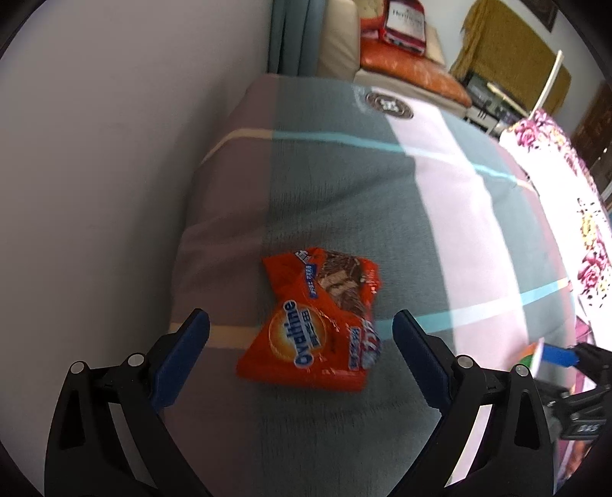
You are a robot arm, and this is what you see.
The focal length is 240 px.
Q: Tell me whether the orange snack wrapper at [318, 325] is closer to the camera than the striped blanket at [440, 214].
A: yes
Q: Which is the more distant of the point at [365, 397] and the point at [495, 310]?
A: the point at [495, 310]
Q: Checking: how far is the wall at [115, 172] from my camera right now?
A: roughly 5.2 in
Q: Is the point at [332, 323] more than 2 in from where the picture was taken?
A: yes
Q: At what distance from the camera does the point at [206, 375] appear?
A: roughly 5.0 in
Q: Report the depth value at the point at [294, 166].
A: roughly 8.3 in
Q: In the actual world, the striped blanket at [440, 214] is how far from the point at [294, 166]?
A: roughly 6.2 in
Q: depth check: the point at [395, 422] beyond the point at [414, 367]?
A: yes
